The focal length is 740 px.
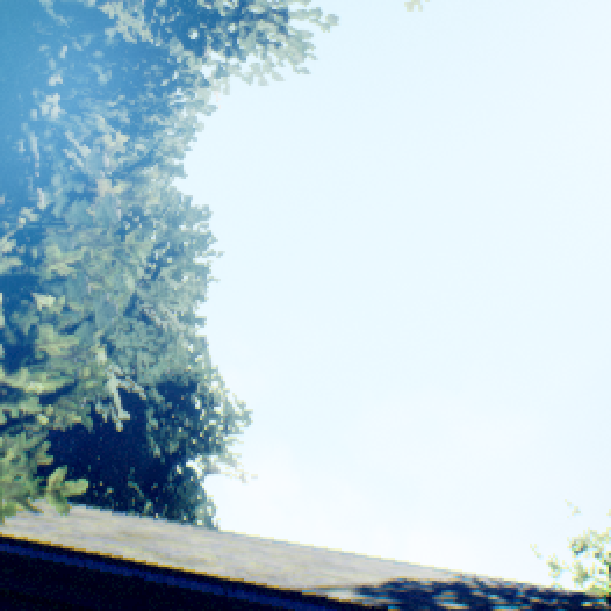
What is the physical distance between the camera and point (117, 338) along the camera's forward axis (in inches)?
711

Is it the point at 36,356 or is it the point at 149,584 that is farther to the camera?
the point at 36,356

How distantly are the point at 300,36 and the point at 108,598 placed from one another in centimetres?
1152

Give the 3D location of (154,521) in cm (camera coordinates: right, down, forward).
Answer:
(-255, 343, 1297)

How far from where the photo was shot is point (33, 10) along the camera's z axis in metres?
9.66

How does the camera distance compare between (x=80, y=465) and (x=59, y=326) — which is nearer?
(x=59, y=326)

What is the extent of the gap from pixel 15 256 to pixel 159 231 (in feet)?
36.0

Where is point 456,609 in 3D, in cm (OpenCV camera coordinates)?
(116, 245, 740)

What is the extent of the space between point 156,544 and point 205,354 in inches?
706

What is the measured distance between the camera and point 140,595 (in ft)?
26.3

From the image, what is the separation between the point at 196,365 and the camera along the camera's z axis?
2614 centimetres

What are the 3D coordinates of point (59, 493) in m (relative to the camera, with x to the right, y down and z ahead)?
(-3.50, 2.62, 10.86)

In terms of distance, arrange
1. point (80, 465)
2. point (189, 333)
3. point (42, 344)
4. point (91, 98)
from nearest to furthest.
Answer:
1. point (42, 344)
2. point (91, 98)
3. point (80, 465)
4. point (189, 333)

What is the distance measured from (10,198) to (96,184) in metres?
3.12

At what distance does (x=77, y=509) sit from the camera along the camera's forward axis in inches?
496

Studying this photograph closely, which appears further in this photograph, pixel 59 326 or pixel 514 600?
pixel 59 326

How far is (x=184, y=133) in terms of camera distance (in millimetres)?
15441

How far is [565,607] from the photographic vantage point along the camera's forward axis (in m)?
9.75

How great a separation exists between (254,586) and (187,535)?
4418mm

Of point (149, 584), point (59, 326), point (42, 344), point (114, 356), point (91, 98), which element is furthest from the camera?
point (114, 356)

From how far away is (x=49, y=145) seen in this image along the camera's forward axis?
10.5 m

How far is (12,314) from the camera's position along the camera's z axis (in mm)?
10667

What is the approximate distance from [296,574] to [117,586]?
1.74 meters
